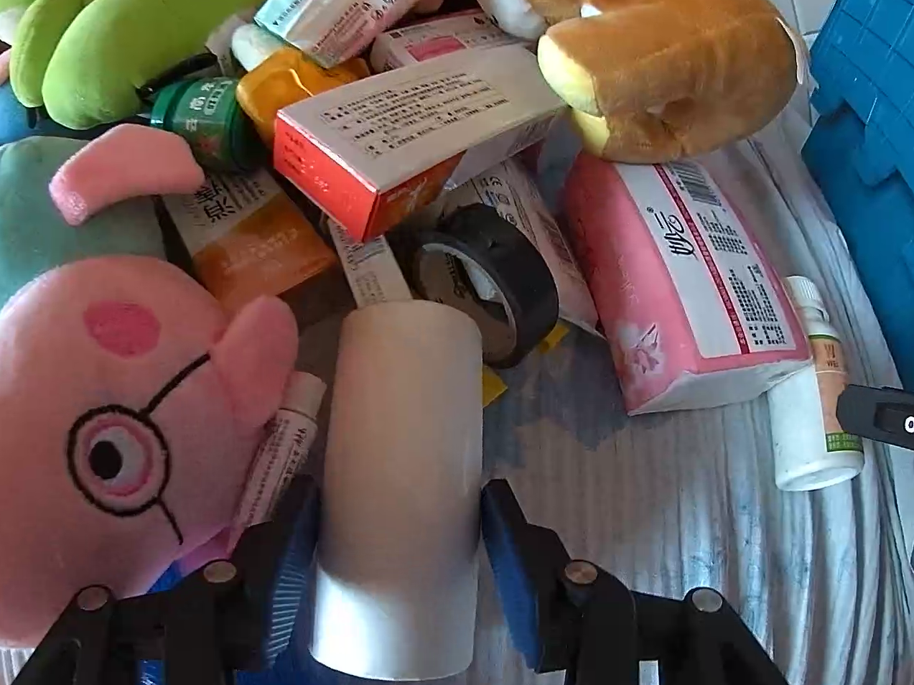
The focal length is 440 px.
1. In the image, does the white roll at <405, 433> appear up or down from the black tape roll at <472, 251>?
down
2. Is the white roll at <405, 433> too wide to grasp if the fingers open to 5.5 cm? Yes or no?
no
